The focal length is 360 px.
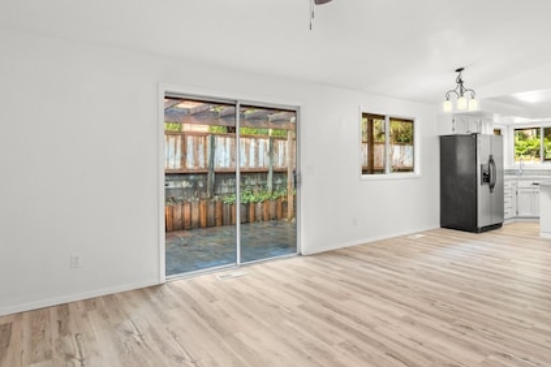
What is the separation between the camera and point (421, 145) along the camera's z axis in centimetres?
645

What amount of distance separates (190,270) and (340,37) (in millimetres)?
3161

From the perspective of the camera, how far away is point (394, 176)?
607 cm

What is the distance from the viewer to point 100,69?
11.9 feet

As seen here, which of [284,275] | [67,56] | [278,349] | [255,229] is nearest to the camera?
[278,349]

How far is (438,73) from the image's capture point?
505cm

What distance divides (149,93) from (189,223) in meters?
1.61

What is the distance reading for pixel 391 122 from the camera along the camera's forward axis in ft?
20.4

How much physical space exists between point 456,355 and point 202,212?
3140 mm

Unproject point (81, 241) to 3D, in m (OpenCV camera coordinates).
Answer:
(-1.83, 0.55, 3.60)

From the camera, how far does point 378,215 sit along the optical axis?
231 inches

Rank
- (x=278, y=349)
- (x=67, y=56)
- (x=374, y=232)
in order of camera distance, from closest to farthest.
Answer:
(x=278, y=349)
(x=67, y=56)
(x=374, y=232)

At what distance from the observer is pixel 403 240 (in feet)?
18.9

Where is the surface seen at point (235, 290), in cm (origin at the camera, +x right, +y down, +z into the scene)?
(-39, 108, 366)

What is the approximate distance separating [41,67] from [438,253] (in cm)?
507

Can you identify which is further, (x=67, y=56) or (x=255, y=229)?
(x=255, y=229)

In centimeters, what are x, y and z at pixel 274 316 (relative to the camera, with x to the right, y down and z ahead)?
(0, 110, 299)

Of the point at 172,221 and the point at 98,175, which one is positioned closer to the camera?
the point at 98,175

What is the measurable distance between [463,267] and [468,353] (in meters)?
2.12

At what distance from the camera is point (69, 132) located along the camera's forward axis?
3.51 meters

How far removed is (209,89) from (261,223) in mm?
1890

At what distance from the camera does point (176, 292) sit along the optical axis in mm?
3706

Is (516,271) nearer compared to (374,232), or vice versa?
(516,271)
